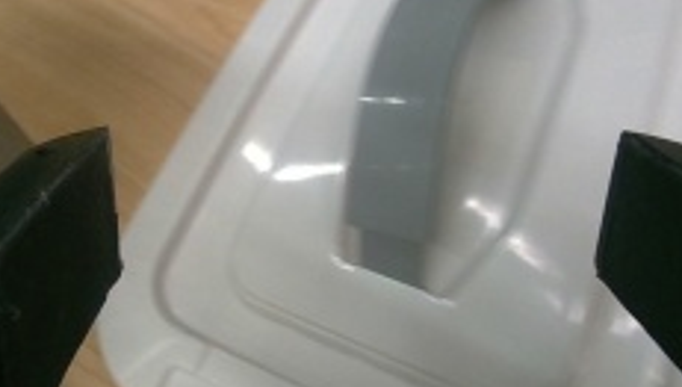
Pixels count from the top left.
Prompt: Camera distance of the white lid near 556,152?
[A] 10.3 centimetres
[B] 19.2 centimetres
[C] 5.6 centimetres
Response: B

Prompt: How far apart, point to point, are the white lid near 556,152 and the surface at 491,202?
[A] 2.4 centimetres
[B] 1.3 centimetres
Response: A

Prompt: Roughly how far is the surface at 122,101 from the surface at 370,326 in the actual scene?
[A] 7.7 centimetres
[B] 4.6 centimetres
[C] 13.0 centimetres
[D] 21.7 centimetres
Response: C

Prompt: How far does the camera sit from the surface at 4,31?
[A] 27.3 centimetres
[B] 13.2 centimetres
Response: A

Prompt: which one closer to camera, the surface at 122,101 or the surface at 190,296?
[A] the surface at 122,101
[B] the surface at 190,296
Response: B

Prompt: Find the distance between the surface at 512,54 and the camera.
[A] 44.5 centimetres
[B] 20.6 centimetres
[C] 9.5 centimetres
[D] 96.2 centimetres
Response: B

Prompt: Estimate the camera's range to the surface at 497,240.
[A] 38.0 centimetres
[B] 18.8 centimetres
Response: B

